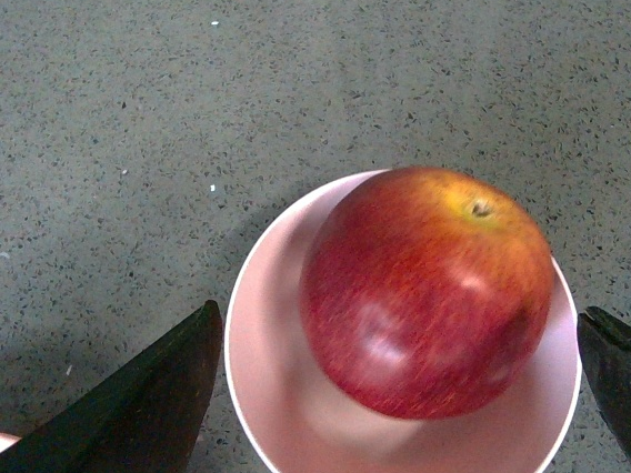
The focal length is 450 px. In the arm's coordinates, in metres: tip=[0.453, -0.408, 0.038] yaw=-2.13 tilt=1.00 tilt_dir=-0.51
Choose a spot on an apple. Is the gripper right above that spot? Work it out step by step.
Apple: at (429, 291)
Spot straight below the gripper: (392, 332)
Gap right in the image ~ 0.009 m
Gap up in the image ~ 0.009 m
Image right, in the arm's axes = (cos(yaw), sin(yaw)) = (cos(-2.13), sin(-2.13)) = (-0.531, -0.848)
Image up, in the arm's axes = (-sin(yaw), cos(yaw)) = (0.848, -0.531)
Move = gap right * image right + gap up * image up = 0.009 * (-0.531, -0.848) + 0.009 * (0.848, -0.531) = (0.003, -0.012) m
Goal = tip + move = (0.453, -0.408) + (0.003, -0.012) = (0.456, -0.420) m
Length of the move = sqrt(0.003**2 + (-0.012)**2) = 0.012 m
Lined up (within 0.02 m)? 0.012 < 0.02, so yes
